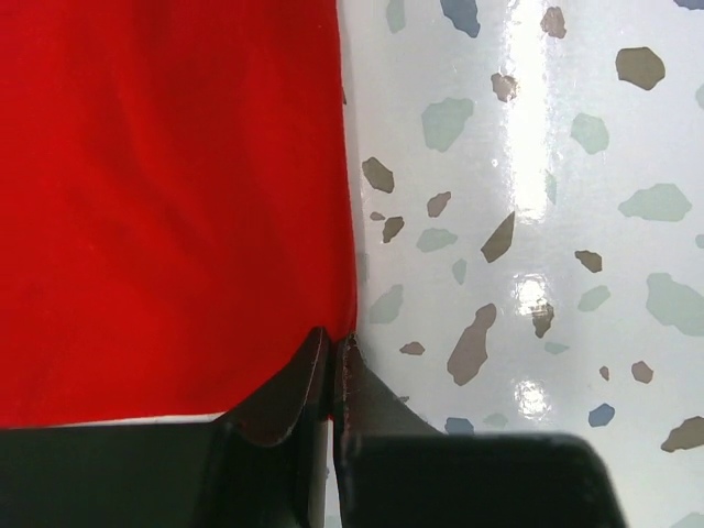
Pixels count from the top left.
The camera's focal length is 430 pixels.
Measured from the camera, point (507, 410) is 15.5 centimetres away.
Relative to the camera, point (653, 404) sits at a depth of 14.9 centimetres.
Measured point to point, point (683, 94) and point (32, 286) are 23.8 centimetres apart.
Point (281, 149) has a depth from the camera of 14.7 centimetres.
